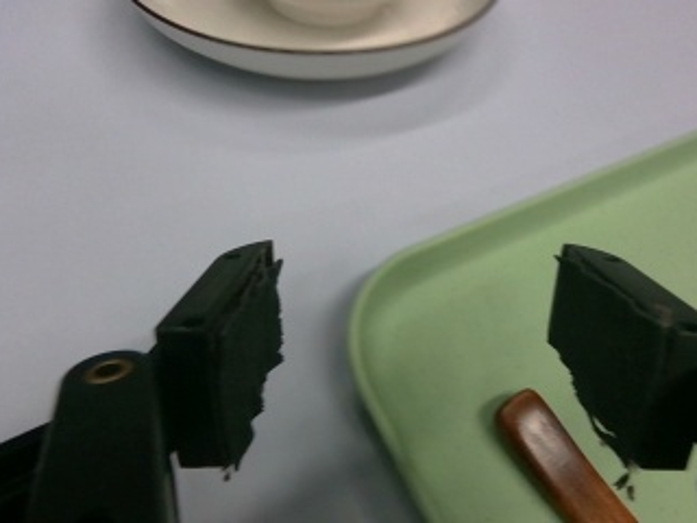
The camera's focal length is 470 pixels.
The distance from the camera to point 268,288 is 0.09 m.
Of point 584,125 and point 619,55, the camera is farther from point 619,55.
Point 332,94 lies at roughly 0.21 m from the camera.
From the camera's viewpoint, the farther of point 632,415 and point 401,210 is point 401,210.
